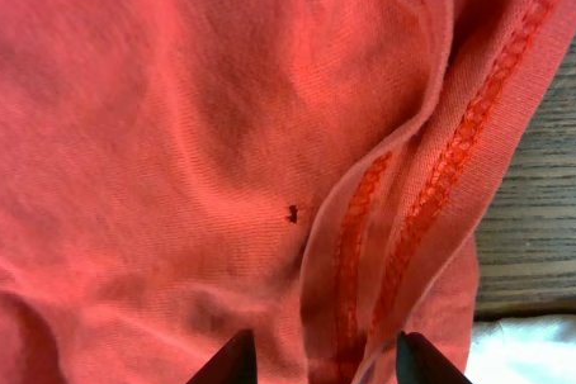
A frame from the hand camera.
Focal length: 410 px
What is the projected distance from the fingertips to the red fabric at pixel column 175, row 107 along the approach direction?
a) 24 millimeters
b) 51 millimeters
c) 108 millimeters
a) 24 millimeters
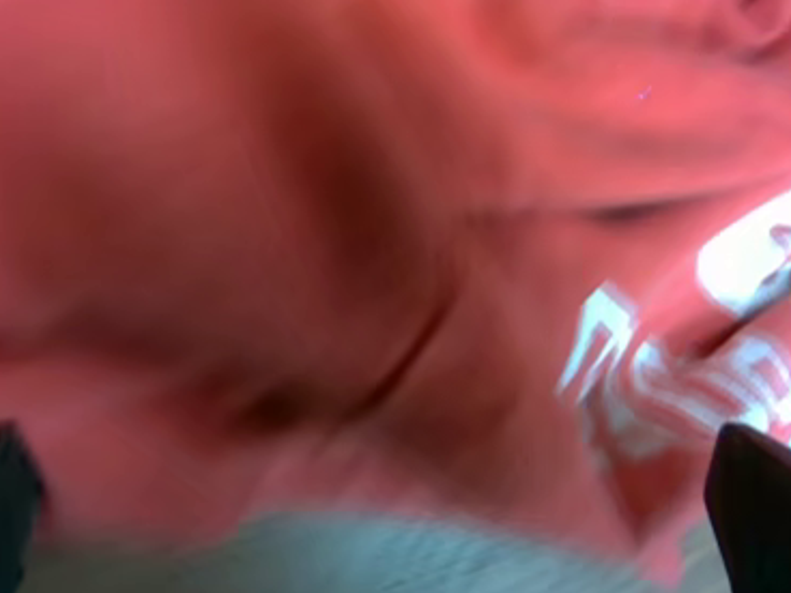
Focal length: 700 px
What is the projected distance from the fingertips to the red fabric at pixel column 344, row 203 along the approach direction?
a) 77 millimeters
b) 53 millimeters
b) 53 millimeters
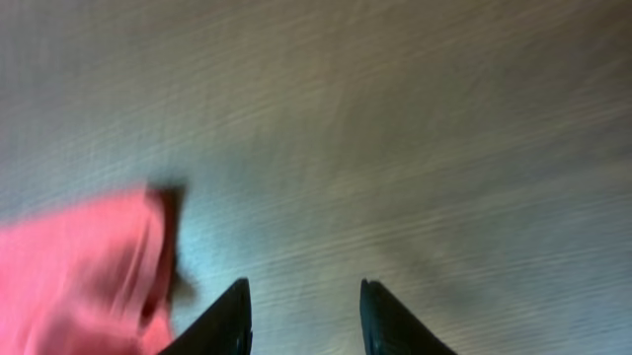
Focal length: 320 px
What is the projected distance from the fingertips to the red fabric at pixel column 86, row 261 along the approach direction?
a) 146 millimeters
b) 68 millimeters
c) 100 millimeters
b) 68 millimeters
